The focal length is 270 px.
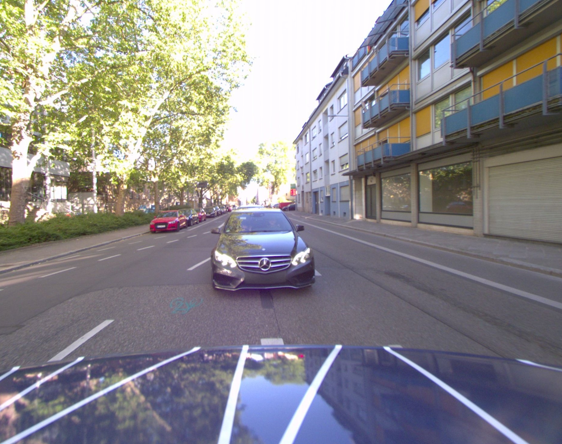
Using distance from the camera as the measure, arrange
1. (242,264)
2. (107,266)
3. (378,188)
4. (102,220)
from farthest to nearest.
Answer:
(378,188), (102,220), (107,266), (242,264)

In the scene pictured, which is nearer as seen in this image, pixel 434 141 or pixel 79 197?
pixel 434 141

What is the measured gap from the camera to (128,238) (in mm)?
14261

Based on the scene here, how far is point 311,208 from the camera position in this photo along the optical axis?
40.8 meters

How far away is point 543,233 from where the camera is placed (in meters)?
9.37

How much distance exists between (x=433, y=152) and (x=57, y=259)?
591 inches

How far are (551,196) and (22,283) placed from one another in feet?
47.5

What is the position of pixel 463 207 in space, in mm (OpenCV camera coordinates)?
(11763, -1032, 19812)

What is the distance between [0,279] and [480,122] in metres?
14.6

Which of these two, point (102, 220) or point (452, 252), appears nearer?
point (452, 252)

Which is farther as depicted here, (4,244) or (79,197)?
(79,197)

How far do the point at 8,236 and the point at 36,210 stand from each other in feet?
40.8

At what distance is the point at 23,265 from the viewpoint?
7.60 metres

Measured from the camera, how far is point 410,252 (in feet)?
33.0

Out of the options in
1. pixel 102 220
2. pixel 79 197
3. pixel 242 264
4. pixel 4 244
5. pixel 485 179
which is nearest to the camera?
pixel 242 264

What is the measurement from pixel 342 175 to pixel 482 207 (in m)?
15.5

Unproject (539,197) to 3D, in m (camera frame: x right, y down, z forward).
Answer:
(7.62, -0.79, 9.32)

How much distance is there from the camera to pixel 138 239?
1427 cm

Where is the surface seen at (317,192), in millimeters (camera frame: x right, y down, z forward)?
(4487, -3963, 36671)

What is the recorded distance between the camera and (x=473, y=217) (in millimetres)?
11787

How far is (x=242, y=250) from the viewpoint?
489 centimetres

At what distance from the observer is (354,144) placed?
22872 mm

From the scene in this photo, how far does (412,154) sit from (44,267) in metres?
15.3
